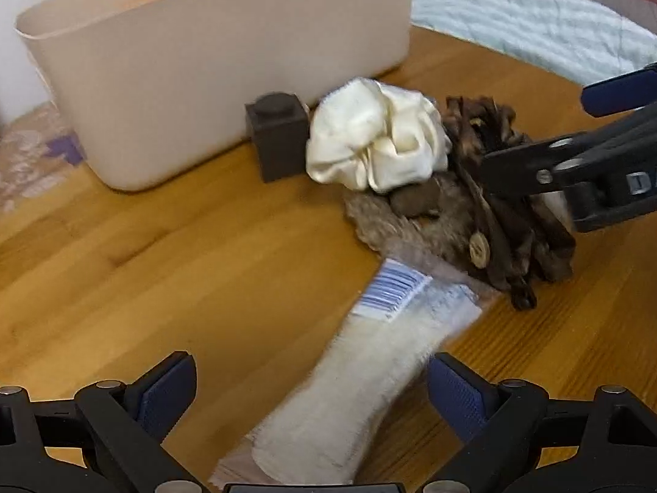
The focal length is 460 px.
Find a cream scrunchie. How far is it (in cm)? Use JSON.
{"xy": [378, 141], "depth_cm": 19.5}
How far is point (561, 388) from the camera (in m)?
0.159
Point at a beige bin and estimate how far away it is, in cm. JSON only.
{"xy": [217, 53], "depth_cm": 23.6}
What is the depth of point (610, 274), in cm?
19.5
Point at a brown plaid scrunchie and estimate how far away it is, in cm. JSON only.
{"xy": [509, 218], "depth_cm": 17.6}
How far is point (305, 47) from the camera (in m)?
0.274
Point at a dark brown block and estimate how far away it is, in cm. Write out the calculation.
Pixel: (279, 135)
Edges: (275, 92), (283, 178)
Size in pixels = sqrt((283 - 275)^2 + (178 - 92)^2) = 86 px
Real size ≈ 5.1 cm
Distance from the camera = focal length * real size / size in pixels = 460 * 5.1 / 86 = 27.3 cm
